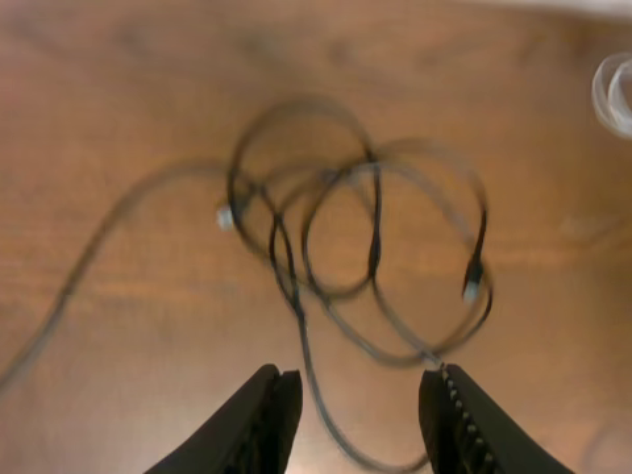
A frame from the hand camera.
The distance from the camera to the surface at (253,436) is 6.7 centimetres.
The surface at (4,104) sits 38.6 centimetres from the camera.
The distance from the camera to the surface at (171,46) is 42.4 centimetres.
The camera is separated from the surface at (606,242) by 47.8 centimetres.
